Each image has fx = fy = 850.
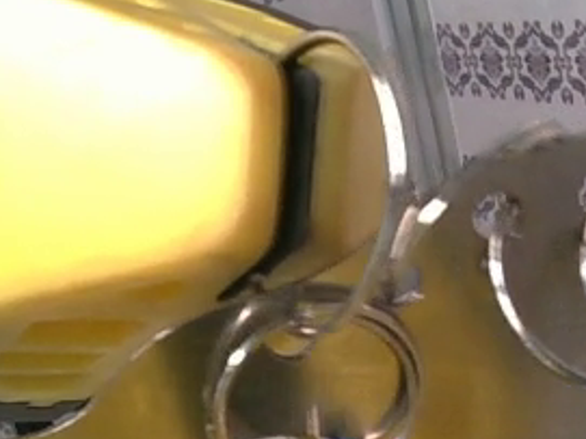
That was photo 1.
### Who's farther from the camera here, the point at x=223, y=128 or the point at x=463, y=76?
The point at x=463, y=76

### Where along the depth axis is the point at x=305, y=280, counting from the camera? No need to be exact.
Approx. 0.08 m

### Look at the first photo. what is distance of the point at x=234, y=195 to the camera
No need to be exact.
Approx. 0.07 m

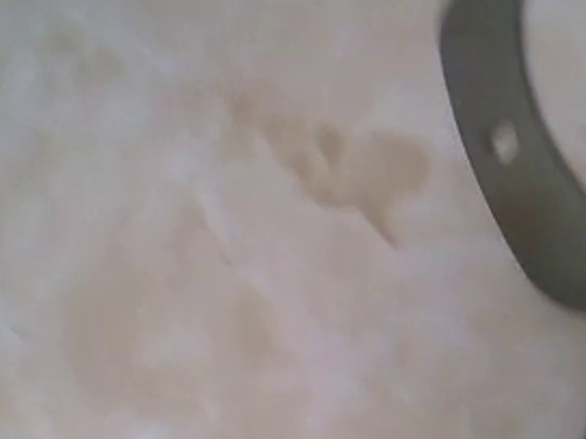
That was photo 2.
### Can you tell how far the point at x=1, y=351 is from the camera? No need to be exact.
Approx. 0.28 m

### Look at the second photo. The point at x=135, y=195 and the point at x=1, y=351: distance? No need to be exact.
Approx. 0.07 m

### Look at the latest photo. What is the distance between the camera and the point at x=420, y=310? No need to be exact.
Approx. 0.21 m

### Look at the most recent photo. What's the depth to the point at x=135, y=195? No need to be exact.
Approx. 0.28 m

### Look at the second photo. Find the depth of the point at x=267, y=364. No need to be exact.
Approx. 0.22 m

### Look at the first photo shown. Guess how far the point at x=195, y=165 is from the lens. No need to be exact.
Approx. 0.07 m

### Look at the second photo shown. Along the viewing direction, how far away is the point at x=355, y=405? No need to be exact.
Approx. 0.21 m

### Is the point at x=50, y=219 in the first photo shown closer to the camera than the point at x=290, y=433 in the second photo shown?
Yes

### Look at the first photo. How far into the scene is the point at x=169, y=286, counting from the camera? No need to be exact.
Approx. 0.07 m

